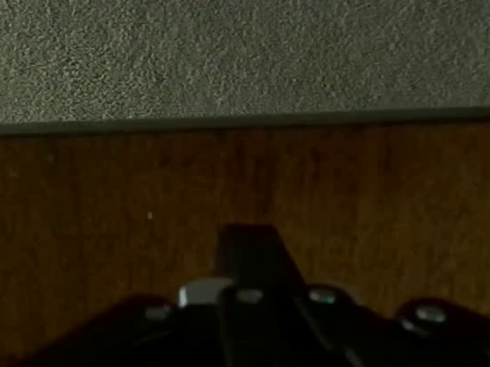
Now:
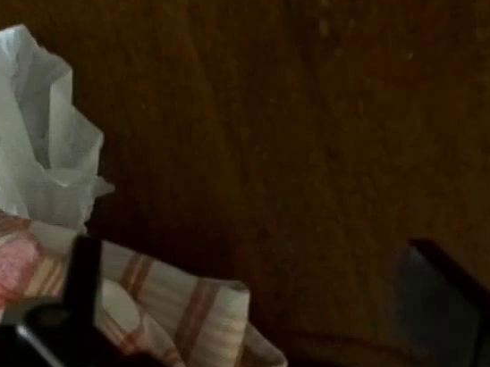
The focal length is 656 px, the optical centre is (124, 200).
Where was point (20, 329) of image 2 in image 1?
on the gripper
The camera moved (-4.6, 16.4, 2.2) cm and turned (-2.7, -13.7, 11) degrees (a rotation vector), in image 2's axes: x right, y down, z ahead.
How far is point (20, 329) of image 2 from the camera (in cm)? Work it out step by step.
Match in image 1: it moves with the camera, so can't triangulate
Estimated depth ~ 11.6 cm
